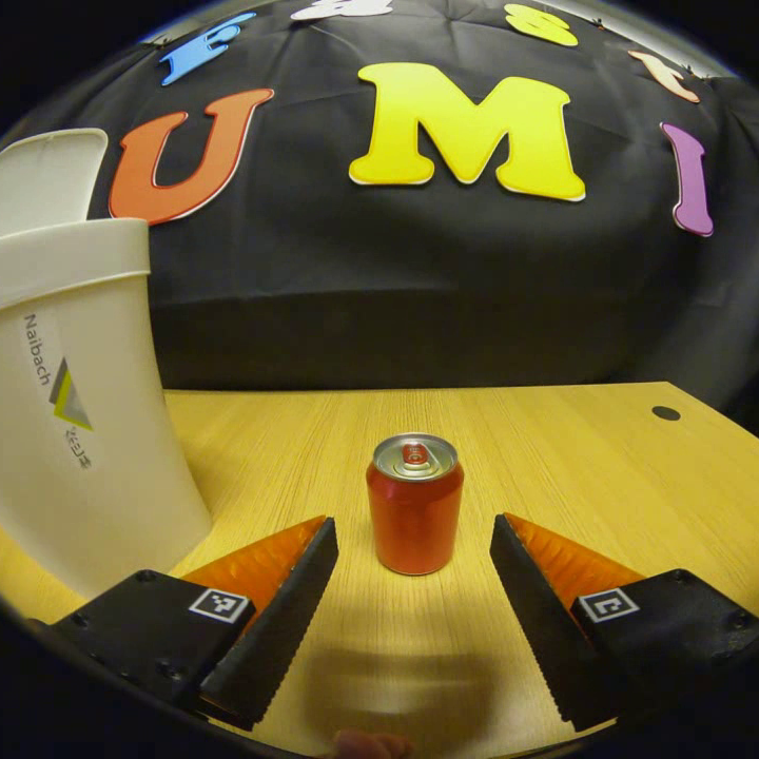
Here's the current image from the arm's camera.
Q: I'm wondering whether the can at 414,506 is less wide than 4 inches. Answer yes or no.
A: Yes.
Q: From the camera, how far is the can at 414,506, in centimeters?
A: 17.5
